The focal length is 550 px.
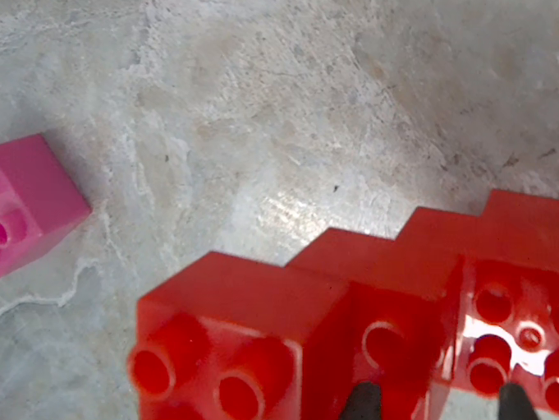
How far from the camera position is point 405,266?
110 millimetres

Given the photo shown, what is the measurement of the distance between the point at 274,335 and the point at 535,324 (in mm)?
54

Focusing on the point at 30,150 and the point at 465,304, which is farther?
the point at 30,150

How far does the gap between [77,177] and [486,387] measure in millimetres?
156

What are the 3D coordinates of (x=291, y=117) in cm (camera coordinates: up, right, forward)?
(2.6, 0.4, 17.0)

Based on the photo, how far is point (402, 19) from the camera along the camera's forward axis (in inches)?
5.65

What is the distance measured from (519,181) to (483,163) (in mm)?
11

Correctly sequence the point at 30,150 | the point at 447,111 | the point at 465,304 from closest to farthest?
the point at 465,304, the point at 447,111, the point at 30,150

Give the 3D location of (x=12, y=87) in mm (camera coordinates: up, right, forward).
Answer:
(41, -86, 220)

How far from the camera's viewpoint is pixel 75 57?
0.203 m

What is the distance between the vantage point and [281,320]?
97mm

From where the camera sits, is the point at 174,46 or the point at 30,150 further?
the point at 30,150

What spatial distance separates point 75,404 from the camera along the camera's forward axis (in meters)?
0.257

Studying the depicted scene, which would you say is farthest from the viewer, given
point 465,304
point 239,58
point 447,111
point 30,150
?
point 30,150

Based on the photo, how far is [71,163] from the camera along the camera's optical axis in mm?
219

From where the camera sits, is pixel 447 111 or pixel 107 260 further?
pixel 107 260

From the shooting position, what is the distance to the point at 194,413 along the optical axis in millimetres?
105

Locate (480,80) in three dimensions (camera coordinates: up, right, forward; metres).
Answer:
(0.031, 0.052, 0.138)

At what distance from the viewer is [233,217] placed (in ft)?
0.633

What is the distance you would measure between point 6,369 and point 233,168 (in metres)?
0.135

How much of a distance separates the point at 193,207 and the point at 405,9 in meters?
0.094

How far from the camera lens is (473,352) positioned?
118mm
